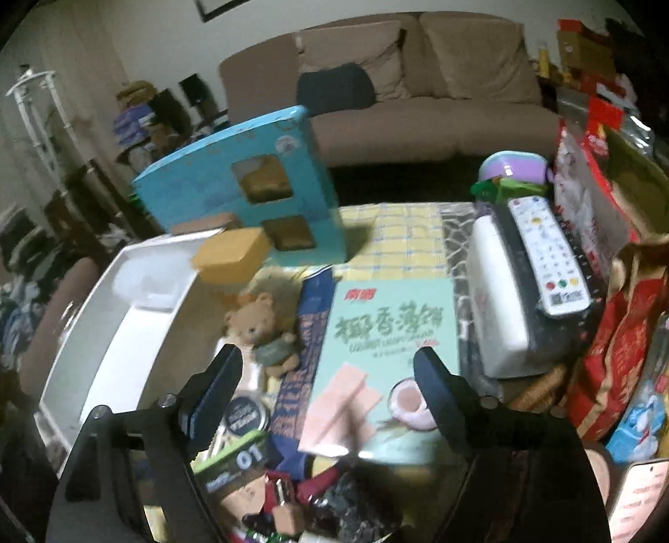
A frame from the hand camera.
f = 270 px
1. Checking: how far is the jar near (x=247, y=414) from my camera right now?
around 10.0 inches
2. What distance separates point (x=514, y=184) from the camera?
around 10.7 inches
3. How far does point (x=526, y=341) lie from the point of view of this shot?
around 6.4 inches
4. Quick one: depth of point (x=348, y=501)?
around 6.4 inches
